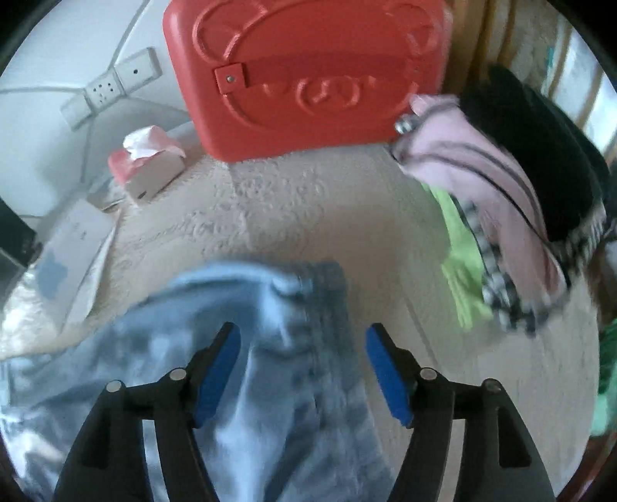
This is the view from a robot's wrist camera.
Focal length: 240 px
Question: Find a red plastic case. Give the pixel, then the depth in centimeters.
Answer: (309, 73), 16.0 cm

Question: which of the spot at (397, 145) and the spot at (416, 211) does the camera see from farther away
Answer: spot at (416, 211)

Question: Can you measure the tissue box at (147, 166) to the spot at (218, 128) in centimeters? Leave out the unit.
Answer: 10.4

